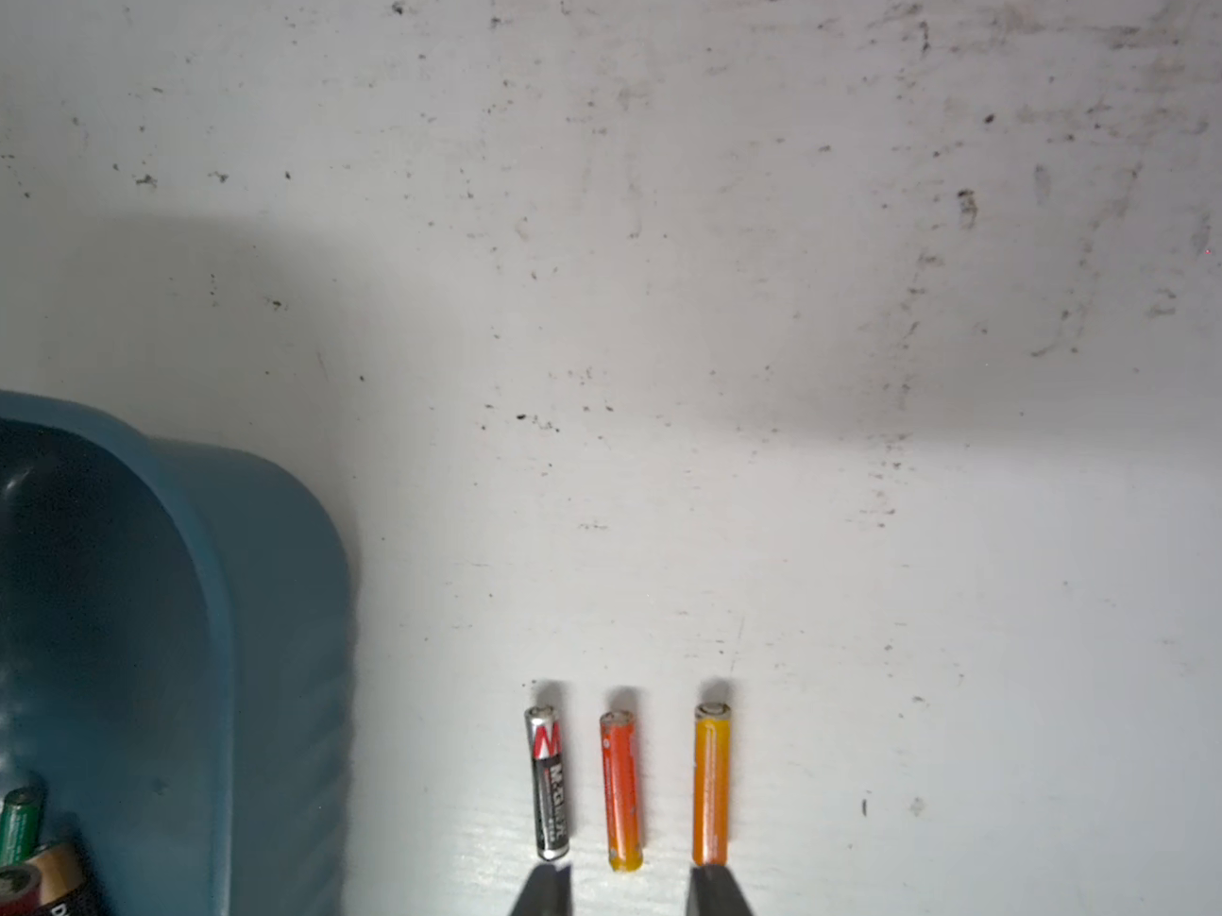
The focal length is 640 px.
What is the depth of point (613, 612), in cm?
18.7
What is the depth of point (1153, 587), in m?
0.163
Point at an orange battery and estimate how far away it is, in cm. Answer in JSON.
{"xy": [614, 727], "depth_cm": 18.2}
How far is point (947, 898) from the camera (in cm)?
18.0
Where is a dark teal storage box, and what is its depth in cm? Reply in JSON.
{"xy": [3, 585], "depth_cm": 22.2}
